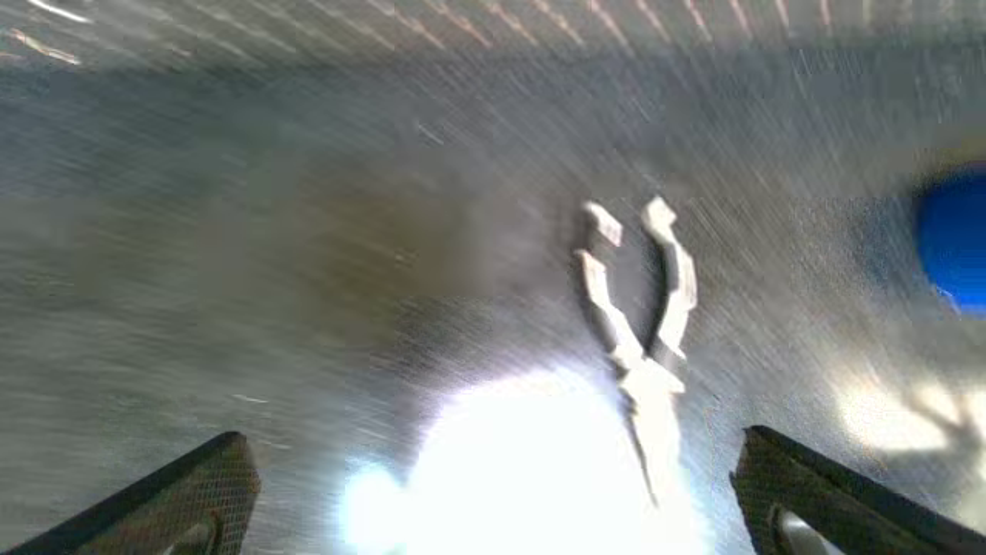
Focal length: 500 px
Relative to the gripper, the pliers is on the right.
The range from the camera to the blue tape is 276 mm.
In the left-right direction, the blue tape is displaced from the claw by 251 mm right.
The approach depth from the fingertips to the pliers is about 148 mm.
